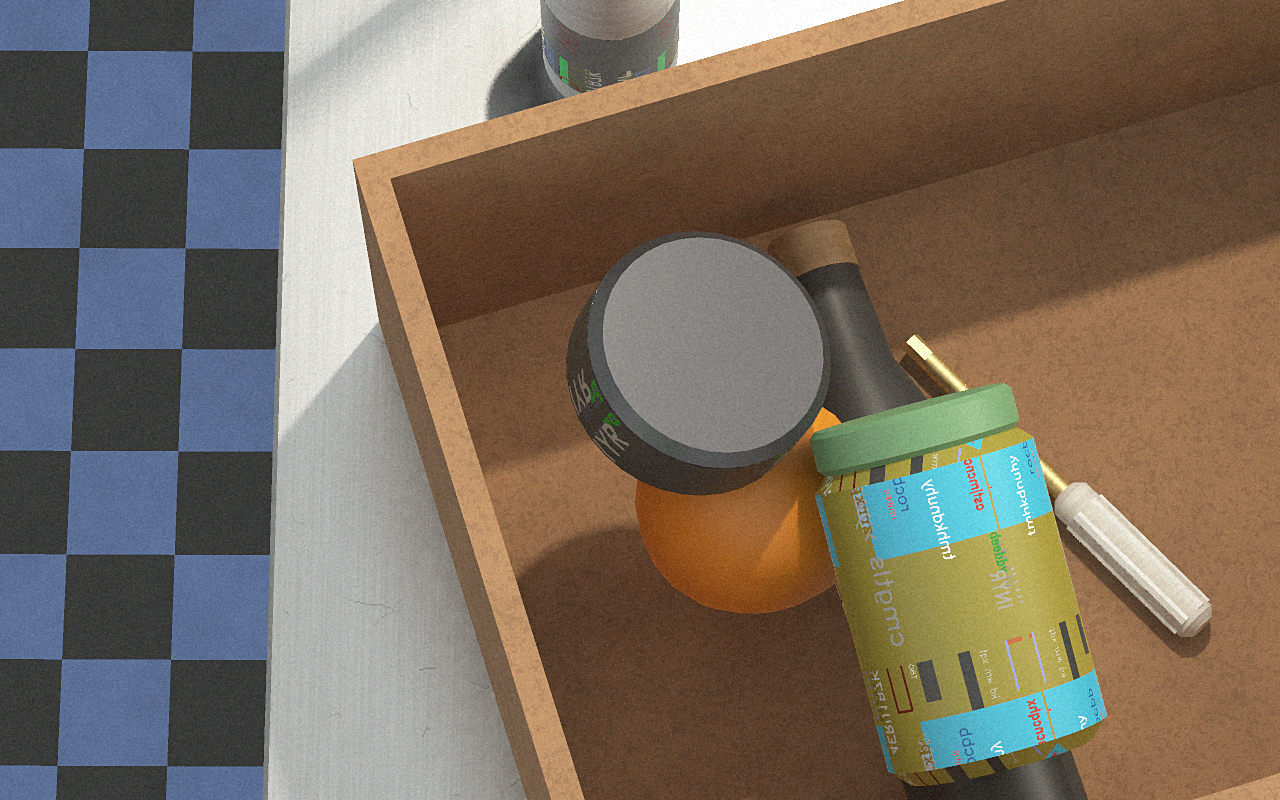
Estimate the camera's range to the screwdriver at <1101, 528>.
1: 1.11 meters 2: 1.66 meters
2
Estimate the camera's range to the point at <199, 253>.
1: 0.61 meters 2: 0.30 meters 3: 2.49 meters 4: 1.23 meters
3
Estimate the camera's range to the point at <913, 454>.
1: 2.35 meters 2: 3.66 meters 3: 1.51 meters 4: 5.71 meters
3
Estimate the camera's range to the can at <698, 363>.
1: 2.24 meters 2: 1.04 meters 3: 1.52 meters
3
Estimate the camera's range to the jar at <956, 587>.
1: 1.51 meters 2: 0.72 meters 3: 3.17 meters 4: 0.34 meters
1
Estimate the camera's range to the point at <160, 782>.
1: 1.40 meters 2: 0.82 meters 3: 4.12 meters 4: 2.40 meters
4
Out of the point at <666, 422> and the point at <73, 443>, which is closer in?
1: the point at <73, 443> 2: the point at <666, 422>
2
Depth of the point at <833, 576> from the viewer?
1: 1.58 meters 2: 1.07 meters
1
